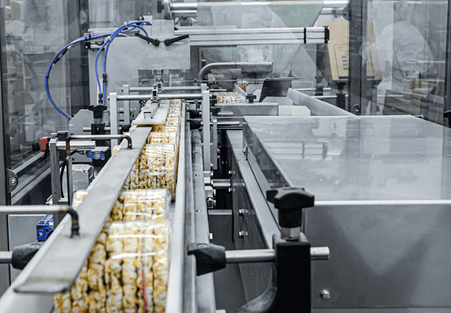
What's the actual width across the black knob at 290,205?
A: 0.08 meters
B: 0.06 meters
C: 0.12 meters
D: 0.18 meters

B

To pick up the aluminum profile beam at 255,36, how wide is it across?
A: 0.24 meters
B: 0.05 meters
C: 0.50 meters
D: 0.11 meters

B

Which is nearest the camera out of the vertical post at 206,128 and the black knob at 290,205?
A: the black knob
B: the vertical post

A

Determine whether the vertical post at 206,128 is narrower than 0.03 meters.
A: Yes
B: No

A

How far does the camera sit from the aluminum profile beam at 255,36?
A: 2.46 meters
B: 4.25 meters

A

What's the depth to the clear plastic wrapper at 160,166?
A: 1.16 meters
B: 0.64 meters
C: 2.13 meters

A

